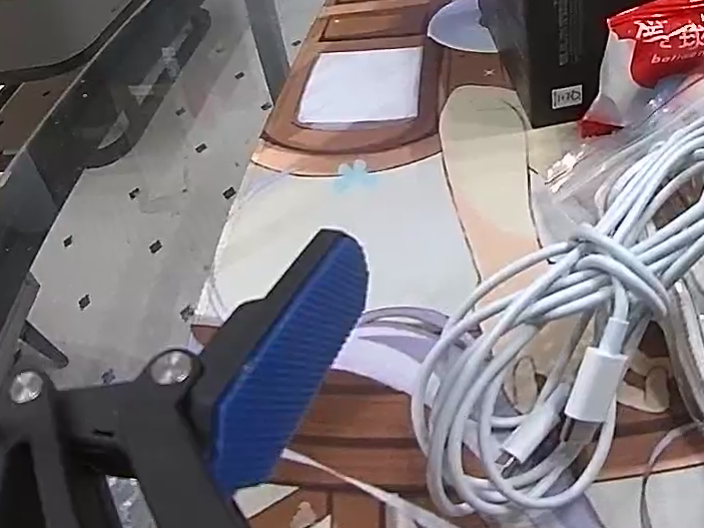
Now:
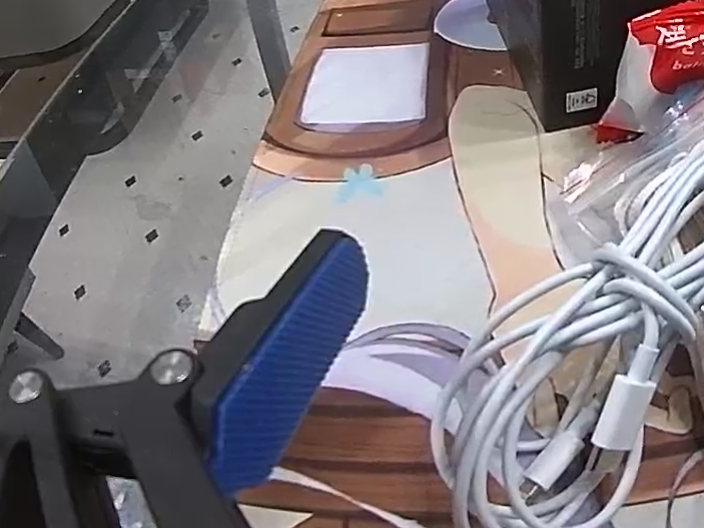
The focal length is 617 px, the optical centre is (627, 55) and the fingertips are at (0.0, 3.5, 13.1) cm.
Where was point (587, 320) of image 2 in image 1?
[560, 294]
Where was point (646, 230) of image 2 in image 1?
[620, 212]
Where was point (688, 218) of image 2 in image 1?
[663, 202]
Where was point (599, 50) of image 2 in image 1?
[583, 47]
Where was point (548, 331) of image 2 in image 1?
[521, 304]
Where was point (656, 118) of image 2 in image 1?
[638, 112]
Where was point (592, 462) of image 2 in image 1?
[565, 433]
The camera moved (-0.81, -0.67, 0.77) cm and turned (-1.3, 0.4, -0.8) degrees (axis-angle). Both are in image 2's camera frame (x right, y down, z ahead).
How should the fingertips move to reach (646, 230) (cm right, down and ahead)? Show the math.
Match in image 1: (620, 212)
Lens distortion: small
Without the rotation = (620, 212) rotated by (1.3, -0.4, 0.8) degrees = (614, 197)
Parallax in y = 197 - 230 = -33 px
Pixels from centre = 197 - 55 = 142 px
Depth = (focal length * move down - pixels from centre * move ahead) / parallax = (617 * (-0.67) - 142 * 0.77) / (-33) = (-413.39 - 109.34) / (-33) = -522.73 / (-33) = 15.8 cm
Right of the camera = (x - centre x) * depth / focal length = (646 - 627) * 15.8 / 617 = 0.5 cm
Down from the camera = (y - centre y) * depth / focal length = (230 - 55) * 15.8 / 617 = 4.5 cm
From the fingertips = (right, down, depth) - fingertips = (0.5, 4.5, 15.8) - (0.0, 3.5, 13.1) = (0.5, 1.0, 2.7) cm
Would closing now pinch that exact spot? no
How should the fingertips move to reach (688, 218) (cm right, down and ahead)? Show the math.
Match in image 1: (663, 202)
Lens distortion: small
Without the rotation = (663, 202) rotated by (1.3, -0.4, 0.8) degrees = (657, 188)
Parallax in x = 657 - 688 = -31 px
Pixels from centre = 657 - 627 = 30 px
Depth = (focal length * move right - pixels from centre * move ahead) / parallax = (617 * (-0.81) - 30 * 0.77) / (-31) = (-499.77 - 23.1) / (-31) = -522.87 / (-31) = 16.9 cm
Right of the camera = (x - centre x) * depth / focal length = (688 - 627) * 16.9 / 617 = 1.7 cm
Down from the camera = (y - centre y) * depth / focal length = (218 - 55) * 16.9 / 617 = 4.5 cm
From the fingertips = (right, down, depth) - fingertips = (1.7, 4.5, 16.9) - (0.0, 3.5, 13.1) = (1.7, 1.0, 3.8) cm
Would closing now pinch that exact spot? no
